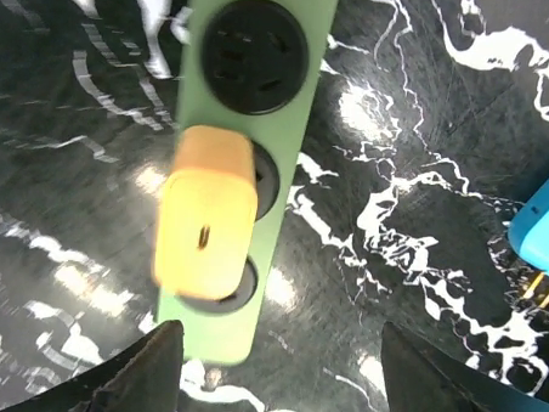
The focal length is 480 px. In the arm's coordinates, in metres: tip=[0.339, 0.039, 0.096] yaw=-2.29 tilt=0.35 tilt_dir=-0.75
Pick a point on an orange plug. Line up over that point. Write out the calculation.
Orange plug: at (207, 212)
Where the gripper would land: (281, 249)
Offset right in the image ~ -0.021 m
Offset up in the image ~ 0.038 m
Image right, in the arm's axes = (cos(yaw), sin(yaw)) = (cos(-2.29), sin(-2.29)) = (-0.659, -0.752)
Image up, in the arm's axes = (-sin(yaw), cos(yaw)) = (0.752, -0.659)
Move = offset right * image right + offset up * image up = -0.021 * (-0.659, -0.752) + 0.038 * (0.752, -0.659) = (0.042, -0.009) m
Target = tip + move = (0.339, 0.039) + (0.042, -0.009) = (0.381, 0.030) m
Distance to move = sqrt(0.042**2 + (-0.009)**2) = 0.043 m
Lined up to begin with (within 0.02 m)? 0.043 >= 0.02, so no
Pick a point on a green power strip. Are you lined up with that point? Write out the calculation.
Green power strip: at (215, 338)
Where the gripper would land: (281, 249)
Offset right in the image ~ -0.031 m
Offset up in the image ~ -0.046 m
Image right, in the arm's axes = (cos(yaw), sin(yaw)) = (cos(-2.29), sin(-2.29)) = (-0.659, -0.752)
Image up, in the arm's axes = (-sin(yaw), cos(yaw)) = (0.752, -0.659)
Move = offset right * image right + offset up * image up = -0.031 * (-0.659, -0.752) + (-0.046) * (0.752, -0.659) = (-0.014, 0.054) m
Target = tip + move = (0.339, 0.039) + (-0.014, 0.054) = (0.325, 0.093) m
Distance to move = sqrt((-0.014)**2 + 0.054**2) = 0.056 m
Lined up (within 0.02 m)? 0.056 >= 0.02, so no
